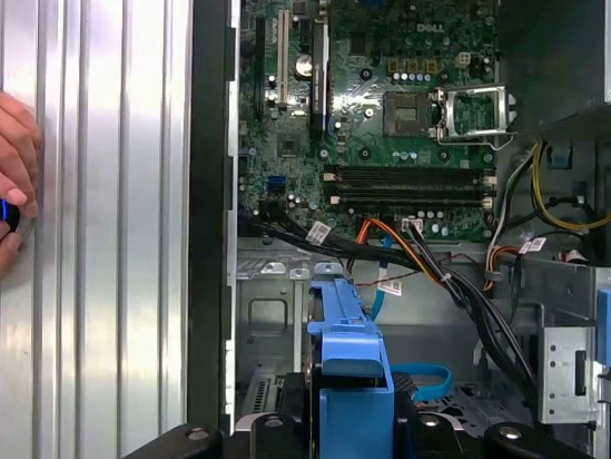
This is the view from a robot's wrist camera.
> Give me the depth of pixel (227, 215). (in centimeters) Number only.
26
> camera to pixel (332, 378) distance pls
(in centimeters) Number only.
13
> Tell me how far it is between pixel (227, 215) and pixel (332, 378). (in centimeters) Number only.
15
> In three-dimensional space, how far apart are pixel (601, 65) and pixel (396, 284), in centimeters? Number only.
22
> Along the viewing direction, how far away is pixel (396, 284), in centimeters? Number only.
38
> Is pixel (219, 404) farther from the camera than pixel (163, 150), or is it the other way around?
pixel (163, 150)
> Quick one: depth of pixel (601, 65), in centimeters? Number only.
28
